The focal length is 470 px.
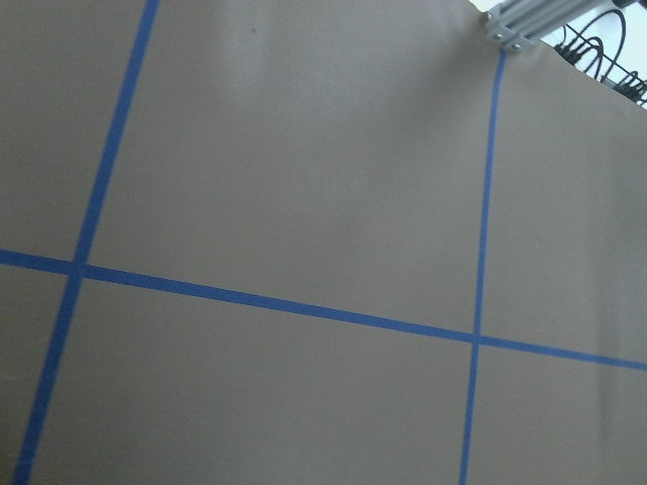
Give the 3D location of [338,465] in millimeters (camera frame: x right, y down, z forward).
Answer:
(13, 201, 427)

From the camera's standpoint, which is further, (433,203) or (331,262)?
(433,203)

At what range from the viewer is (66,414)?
0.336 m

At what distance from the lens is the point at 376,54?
1.637 ft

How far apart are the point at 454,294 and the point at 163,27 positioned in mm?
384

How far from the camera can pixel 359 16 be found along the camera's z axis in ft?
1.621

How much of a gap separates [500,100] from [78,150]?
474 millimetres

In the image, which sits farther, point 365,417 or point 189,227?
point 365,417

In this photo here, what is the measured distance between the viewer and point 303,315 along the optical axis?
1.405 ft

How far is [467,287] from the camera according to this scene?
1.708 ft

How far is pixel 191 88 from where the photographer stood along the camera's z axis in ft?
1.329

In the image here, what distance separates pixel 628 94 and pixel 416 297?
2.079 ft

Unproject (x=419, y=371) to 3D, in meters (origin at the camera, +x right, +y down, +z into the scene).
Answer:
(0.097, 0.129, 0.479)

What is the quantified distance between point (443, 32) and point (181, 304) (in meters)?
0.424

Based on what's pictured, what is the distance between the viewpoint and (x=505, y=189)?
565 mm

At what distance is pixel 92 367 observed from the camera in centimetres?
34.7

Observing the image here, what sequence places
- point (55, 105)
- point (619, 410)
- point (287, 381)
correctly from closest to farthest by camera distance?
point (55, 105)
point (287, 381)
point (619, 410)

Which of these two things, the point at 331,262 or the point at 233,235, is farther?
the point at 331,262

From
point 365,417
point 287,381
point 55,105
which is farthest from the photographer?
point 365,417

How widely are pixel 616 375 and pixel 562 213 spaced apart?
0.228 m

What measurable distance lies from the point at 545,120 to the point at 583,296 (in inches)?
9.24

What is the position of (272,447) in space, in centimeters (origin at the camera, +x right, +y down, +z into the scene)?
(-4.4, 17.3, 40.1)

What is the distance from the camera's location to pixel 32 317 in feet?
1.095
